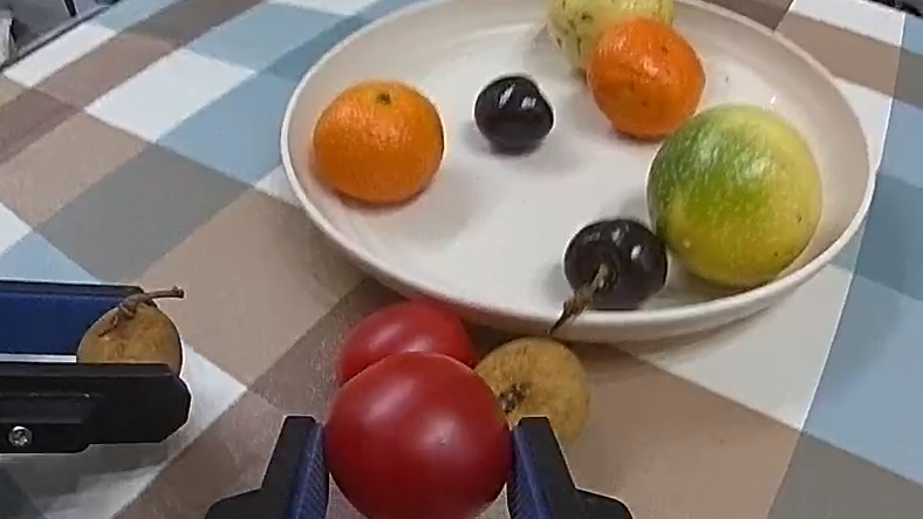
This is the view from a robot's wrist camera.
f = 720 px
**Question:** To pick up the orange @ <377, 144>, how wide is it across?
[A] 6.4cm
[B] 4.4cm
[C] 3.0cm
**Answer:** B

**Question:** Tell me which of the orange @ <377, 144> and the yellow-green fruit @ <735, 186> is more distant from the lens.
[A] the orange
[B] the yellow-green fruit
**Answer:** A

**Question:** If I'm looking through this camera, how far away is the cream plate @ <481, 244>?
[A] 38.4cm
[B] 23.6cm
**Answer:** B

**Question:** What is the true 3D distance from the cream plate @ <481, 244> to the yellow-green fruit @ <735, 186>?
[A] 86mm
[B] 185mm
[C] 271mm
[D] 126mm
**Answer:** A

